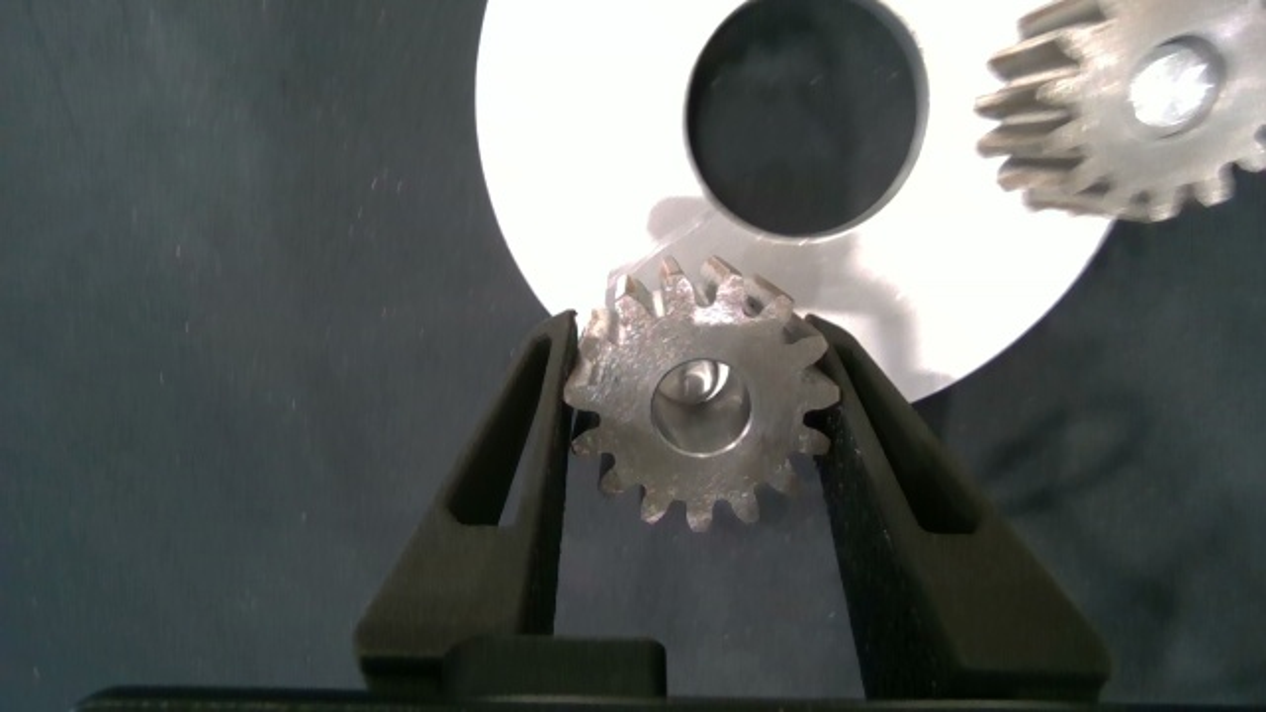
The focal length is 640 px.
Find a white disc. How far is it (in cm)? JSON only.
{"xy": [938, 277], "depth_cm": 14.6}
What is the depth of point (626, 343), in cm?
9.7
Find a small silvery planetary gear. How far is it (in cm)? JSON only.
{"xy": [701, 384], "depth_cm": 11.0}
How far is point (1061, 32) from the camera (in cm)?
10.3
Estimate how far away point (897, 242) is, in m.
0.14
